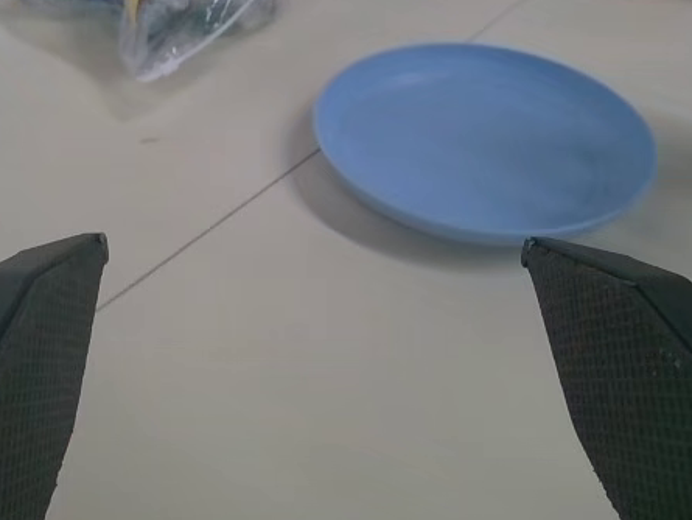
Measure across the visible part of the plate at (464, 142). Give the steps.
True size ≈ 18.4 cm
Edge pixels: (313, 127), (656, 161)
Size in the image = √((656 − 313)² + (161 − 127)²) = 345 px
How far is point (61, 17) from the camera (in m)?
0.54
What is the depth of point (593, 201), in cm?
31.8
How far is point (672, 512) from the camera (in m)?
0.07
